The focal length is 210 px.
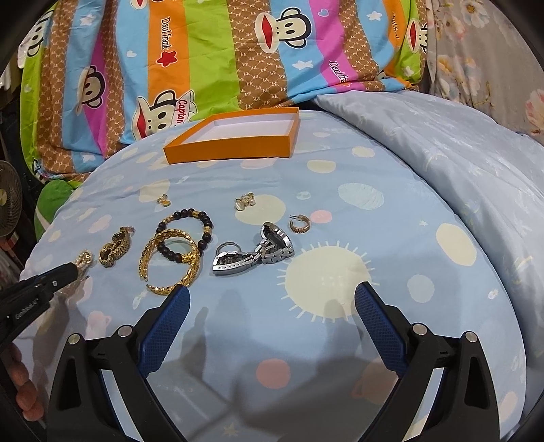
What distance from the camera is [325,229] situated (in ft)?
0.576

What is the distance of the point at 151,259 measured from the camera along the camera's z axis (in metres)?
0.167

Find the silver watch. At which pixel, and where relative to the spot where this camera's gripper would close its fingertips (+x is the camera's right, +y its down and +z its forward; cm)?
(253, 255), offset (-1.6, -1.7, 2.5)

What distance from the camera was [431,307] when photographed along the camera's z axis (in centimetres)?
11.1

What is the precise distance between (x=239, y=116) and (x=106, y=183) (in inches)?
12.80

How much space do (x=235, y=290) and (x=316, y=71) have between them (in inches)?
26.31

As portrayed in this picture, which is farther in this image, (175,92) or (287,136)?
(175,92)

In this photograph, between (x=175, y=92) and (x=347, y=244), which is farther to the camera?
(x=175, y=92)

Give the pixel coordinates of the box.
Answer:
[235, 138]

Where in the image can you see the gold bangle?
[170, 265]

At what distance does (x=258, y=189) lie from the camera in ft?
0.740

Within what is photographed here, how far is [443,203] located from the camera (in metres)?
0.186

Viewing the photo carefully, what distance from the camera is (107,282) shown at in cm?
15.1

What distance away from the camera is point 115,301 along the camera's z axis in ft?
0.447

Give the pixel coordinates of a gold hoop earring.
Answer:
(300, 224)

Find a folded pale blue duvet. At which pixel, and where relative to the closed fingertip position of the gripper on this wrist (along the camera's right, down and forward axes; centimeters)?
[442,146], offset (26.1, -16.4, 10.0)

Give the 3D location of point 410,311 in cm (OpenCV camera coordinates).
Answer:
(9.4, 5.7, 11.3)

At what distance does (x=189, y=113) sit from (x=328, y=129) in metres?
0.416

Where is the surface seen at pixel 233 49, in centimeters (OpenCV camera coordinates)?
(-12.3, -55.0, 46.2)

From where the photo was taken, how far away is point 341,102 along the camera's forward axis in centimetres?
41.4

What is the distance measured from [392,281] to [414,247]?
44 mm

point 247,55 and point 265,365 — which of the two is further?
point 247,55
